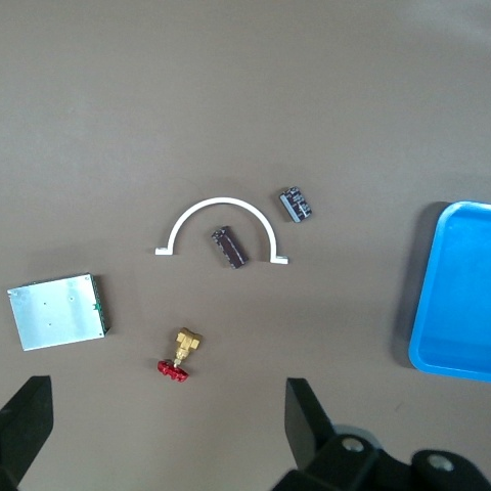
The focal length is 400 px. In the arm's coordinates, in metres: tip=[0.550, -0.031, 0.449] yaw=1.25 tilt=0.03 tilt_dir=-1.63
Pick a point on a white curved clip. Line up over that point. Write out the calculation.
White curved clip: at (162, 251)
Going straight down, the gripper lands at: (194, 262)
Offset right in the image ≈ -0.047 m
Offset up in the image ≈ 0.020 m
Image right, in the arm's axes = (cos(yaw), sin(yaw)) = (cos(1.25), sin(1.25)) = (0.315, 0.949)
Image up, in the arm's axes = (-sin(yaw), cos(yaw)) = (-0.949, 0.315)
Move = offset right · image right + offset up · image up = -0.047 · (0.315, 0.949) + 0.020 · (-0.949, 0.315) = (-0.034, -0.038) m
Goal = tip + move = (0.550, -0.031) + (-0.034, -0.038) = (0.516, -0.069) m
Distance to move = √((-0.034)² + (-0.038)²) = 0.051 m
Already lined up (within 0.02 m)? 0.051 ≥ 0.02, so no
